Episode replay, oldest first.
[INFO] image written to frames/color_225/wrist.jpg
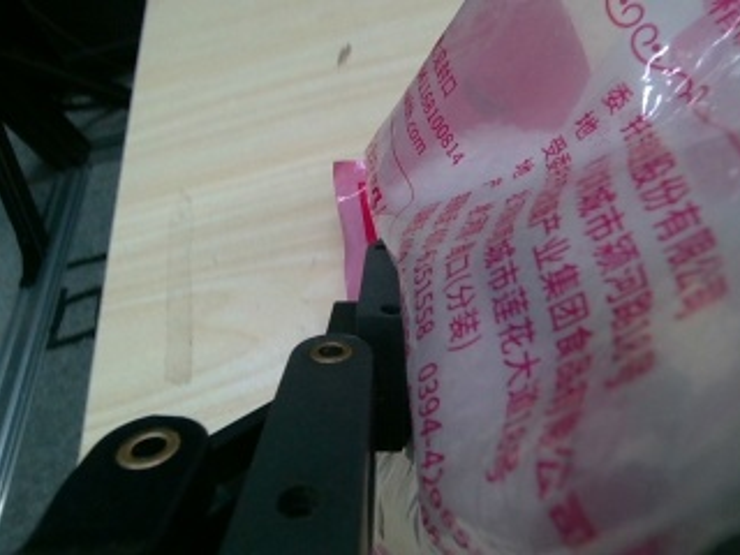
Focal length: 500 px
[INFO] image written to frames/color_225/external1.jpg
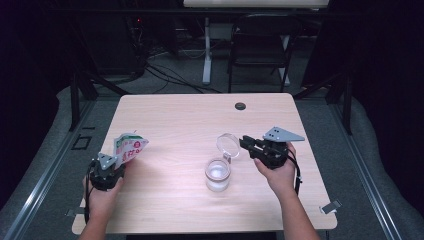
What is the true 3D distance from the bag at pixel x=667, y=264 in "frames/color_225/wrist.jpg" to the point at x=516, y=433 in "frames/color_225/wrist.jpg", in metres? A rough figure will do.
0.03 m

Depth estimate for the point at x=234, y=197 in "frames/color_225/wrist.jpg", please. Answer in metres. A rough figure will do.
0.21 m

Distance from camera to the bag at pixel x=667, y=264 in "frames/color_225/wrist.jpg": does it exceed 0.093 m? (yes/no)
no

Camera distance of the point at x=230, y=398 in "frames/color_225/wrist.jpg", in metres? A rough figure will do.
0.16 m

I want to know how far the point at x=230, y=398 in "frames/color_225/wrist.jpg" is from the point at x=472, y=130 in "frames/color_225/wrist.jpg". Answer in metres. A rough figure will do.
0.11 m

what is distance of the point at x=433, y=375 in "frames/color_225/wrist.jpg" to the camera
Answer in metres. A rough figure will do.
0.08 m

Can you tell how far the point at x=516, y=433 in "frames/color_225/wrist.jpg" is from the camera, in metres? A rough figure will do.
0.06 m

